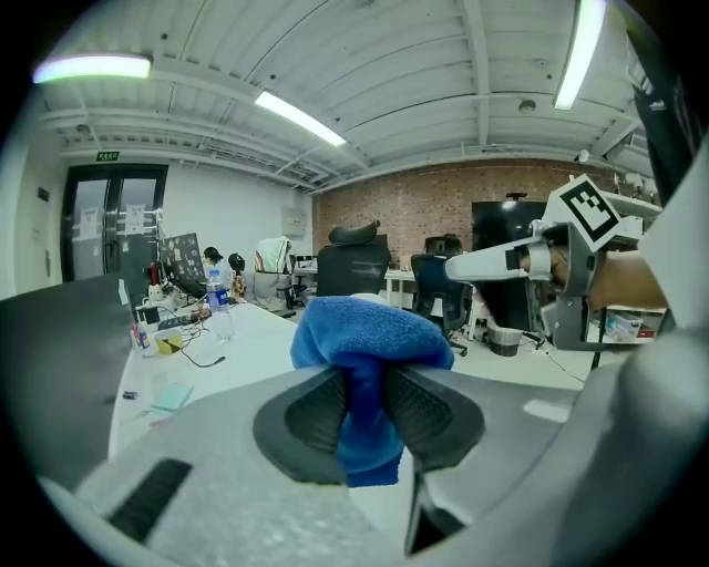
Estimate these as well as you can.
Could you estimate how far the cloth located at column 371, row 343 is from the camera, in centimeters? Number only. 8.2
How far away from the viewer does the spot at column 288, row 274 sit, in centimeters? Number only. 173.8
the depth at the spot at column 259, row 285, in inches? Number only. 64.2
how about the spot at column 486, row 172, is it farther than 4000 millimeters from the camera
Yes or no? No.
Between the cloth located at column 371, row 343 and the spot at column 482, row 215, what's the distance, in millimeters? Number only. 2399
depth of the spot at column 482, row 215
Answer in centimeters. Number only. 173.4
